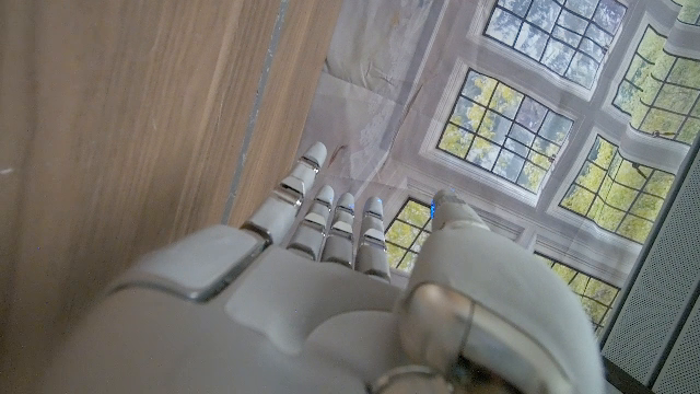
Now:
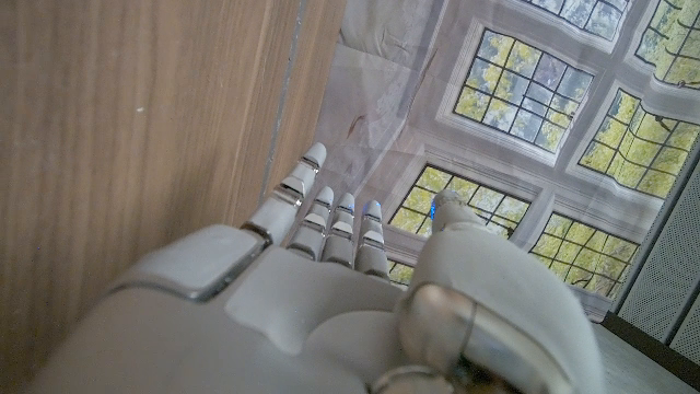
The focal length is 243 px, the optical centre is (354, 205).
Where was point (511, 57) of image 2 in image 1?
[494, 98]
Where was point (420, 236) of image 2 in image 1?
[400, 271]
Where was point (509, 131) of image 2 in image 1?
[491, 170]
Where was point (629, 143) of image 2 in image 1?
[608, 188]
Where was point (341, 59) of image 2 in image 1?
[325, 88]
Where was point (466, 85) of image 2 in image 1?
[450, 122]
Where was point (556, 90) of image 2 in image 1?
[537, 132]
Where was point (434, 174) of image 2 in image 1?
[416, 208]
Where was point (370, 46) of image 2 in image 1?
[355, 77]
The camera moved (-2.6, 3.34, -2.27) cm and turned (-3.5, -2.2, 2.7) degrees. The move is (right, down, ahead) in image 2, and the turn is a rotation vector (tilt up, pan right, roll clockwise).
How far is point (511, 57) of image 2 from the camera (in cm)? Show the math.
Match in image 1: (494, 98)
Lens distortion: small, but non-square pixels can throw off triangulation
Depth ~ 52.1 cm
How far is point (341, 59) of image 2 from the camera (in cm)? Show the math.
Match in image 1: (325, 88)
Lens distortion: small, but non-square pixels can throw off triangulation
Depth ~ 53.8 cm
